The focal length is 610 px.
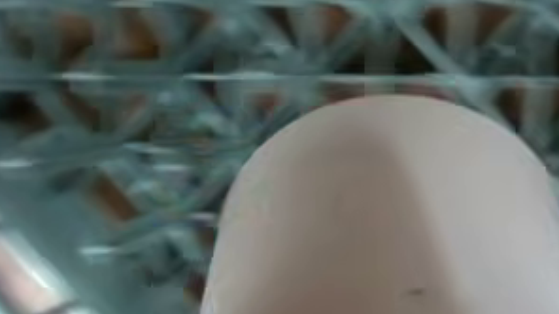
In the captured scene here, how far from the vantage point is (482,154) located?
93 mm

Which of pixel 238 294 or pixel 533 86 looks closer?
pixel 238 294

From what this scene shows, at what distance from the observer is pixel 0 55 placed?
0.365 metres

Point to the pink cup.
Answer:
[405, 309]

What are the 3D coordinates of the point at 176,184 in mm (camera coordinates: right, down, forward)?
(-54, 16, 347)

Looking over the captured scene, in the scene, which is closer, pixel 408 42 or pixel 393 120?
pixel 393 120

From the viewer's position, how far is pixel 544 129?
27.9cm

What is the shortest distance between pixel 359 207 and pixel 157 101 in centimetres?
26.7

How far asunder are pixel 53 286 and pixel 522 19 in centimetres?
25.6

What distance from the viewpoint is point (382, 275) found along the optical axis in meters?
0.078

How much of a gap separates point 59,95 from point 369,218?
30.9cm

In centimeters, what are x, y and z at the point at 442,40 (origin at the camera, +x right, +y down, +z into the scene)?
(7.8, -5.5, 28.7)

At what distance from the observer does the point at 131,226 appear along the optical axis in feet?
1.195

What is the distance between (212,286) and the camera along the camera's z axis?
9.7 cm

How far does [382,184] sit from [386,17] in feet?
0.712

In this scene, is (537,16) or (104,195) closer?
(537,16)

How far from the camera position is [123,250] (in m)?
0.364

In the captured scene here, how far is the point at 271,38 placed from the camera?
307 millimetres
